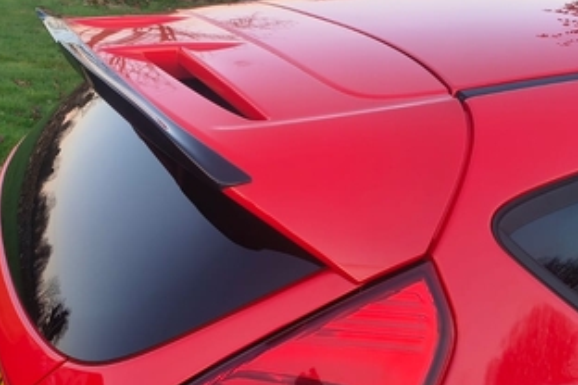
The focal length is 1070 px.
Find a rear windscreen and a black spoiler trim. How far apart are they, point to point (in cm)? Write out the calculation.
Rear windscreen: at (134, 241), depth ≈ 244.6 cm
Black spoiler trim: at (141, 110), depth ≈ 241.1 cm
Offset in the image plane ≈ 29.8 cm
Depth offset = 244.6 − 241.1 = 3.5 cm
Straight-line distance = √(offset in the image plane² + depth offset²) = √(29.8² + 3.5²) = 30.0 cm
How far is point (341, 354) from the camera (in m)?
2.060
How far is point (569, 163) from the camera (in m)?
2.207
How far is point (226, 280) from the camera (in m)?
2.183
